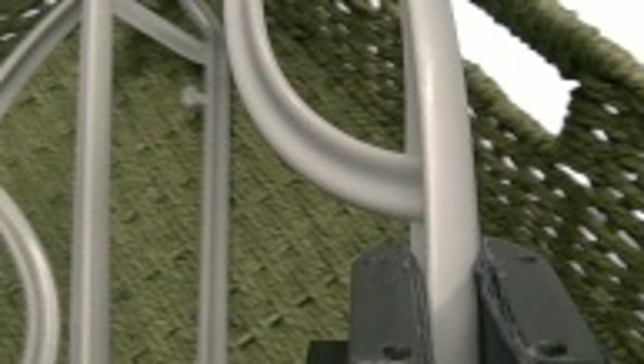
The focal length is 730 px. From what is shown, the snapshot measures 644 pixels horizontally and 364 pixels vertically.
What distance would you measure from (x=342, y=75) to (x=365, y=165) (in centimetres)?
19.7

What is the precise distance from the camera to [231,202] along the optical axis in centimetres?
29.1

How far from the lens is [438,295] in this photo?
9.6cm

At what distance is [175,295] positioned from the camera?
269 millimetres

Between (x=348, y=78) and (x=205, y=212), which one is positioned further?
(x=348, y=78)

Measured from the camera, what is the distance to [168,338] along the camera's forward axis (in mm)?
260

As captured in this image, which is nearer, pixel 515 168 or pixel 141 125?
pixel 515 168

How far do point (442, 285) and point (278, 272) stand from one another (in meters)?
0.179

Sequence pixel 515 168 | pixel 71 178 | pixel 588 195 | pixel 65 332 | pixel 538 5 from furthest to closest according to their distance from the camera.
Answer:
pixel 71 178 → pixel 65 332 → pixel 515 168 → pixel 588 195 → pixel 538 5

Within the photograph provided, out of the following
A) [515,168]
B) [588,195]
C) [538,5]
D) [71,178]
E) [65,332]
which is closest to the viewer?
[538,5]

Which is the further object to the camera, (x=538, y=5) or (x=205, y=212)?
(x=205, y=212)

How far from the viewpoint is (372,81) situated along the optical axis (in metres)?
0.291

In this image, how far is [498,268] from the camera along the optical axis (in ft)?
0.308

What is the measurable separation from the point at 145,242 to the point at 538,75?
0.599 ft

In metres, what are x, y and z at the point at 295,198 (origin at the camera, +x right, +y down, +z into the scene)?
(-0.010, 0.007, 0.289)

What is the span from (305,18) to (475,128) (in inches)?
4.18

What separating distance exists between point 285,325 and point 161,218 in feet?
0.221

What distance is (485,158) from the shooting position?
245 mm

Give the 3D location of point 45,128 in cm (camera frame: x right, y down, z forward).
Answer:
(-11.6, -2.2, 31.8)

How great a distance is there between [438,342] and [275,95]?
0.185 ft

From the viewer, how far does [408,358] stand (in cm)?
7.7

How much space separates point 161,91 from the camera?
0.323 metres

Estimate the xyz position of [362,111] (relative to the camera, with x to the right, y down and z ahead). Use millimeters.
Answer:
(17, -29, 308)
